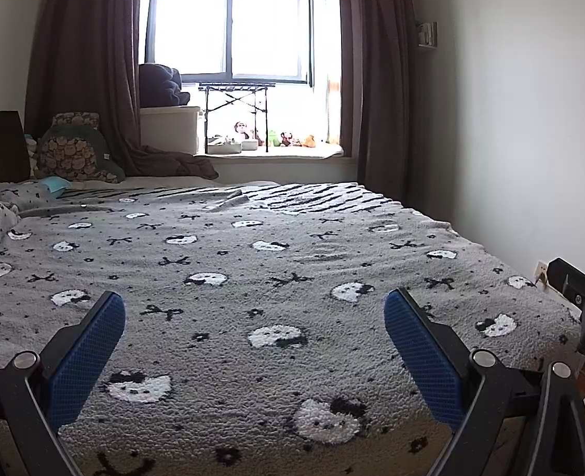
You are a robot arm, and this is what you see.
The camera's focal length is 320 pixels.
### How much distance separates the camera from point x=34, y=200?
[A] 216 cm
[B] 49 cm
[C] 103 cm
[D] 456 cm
[C] 103 cm

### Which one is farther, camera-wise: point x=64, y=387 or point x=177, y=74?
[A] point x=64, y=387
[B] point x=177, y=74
[B] point x=177, y=74

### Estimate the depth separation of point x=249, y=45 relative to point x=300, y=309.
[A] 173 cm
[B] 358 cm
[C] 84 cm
[A] 173 cm

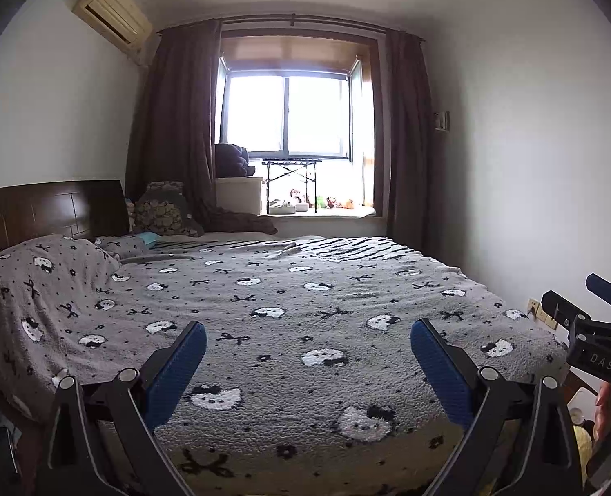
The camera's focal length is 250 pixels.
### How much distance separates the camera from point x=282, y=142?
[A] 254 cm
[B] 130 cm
[A] 254 cm

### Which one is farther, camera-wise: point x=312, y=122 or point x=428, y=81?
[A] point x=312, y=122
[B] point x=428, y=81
[A] point x=312, y=122

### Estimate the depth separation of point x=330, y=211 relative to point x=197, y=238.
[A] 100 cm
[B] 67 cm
[B] 67 cm

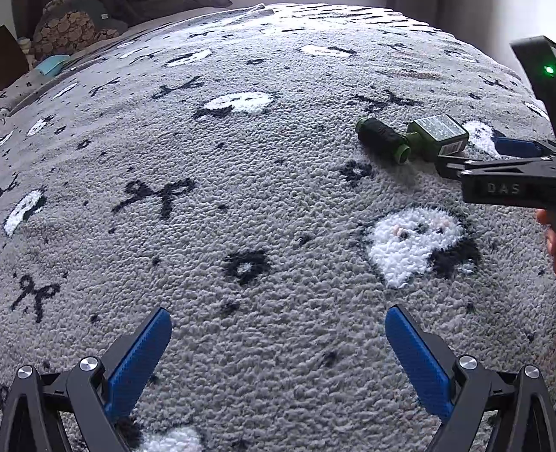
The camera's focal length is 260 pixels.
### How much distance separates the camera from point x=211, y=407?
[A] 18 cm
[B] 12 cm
[B] 12 cm

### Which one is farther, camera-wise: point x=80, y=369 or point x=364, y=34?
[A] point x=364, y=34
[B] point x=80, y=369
[A] point x=364, y=34

